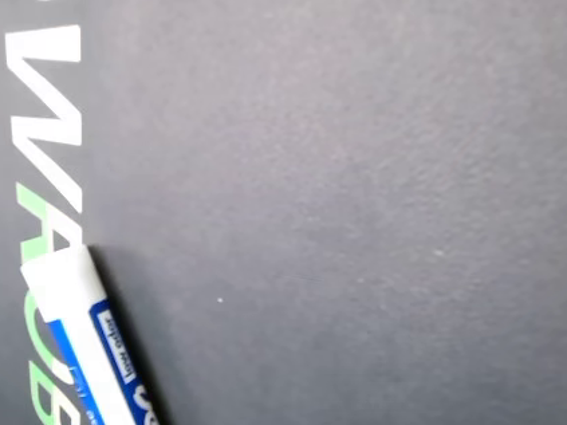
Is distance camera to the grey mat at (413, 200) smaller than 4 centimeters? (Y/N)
N

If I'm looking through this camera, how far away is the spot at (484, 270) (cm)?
7.3 centimeters

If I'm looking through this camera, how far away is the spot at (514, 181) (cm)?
6.9 centimeters

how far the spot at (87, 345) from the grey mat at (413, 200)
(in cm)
9.5 centimeters

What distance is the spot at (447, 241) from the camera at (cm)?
7.6 centimeters

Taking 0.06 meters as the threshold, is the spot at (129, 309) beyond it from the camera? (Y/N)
Y

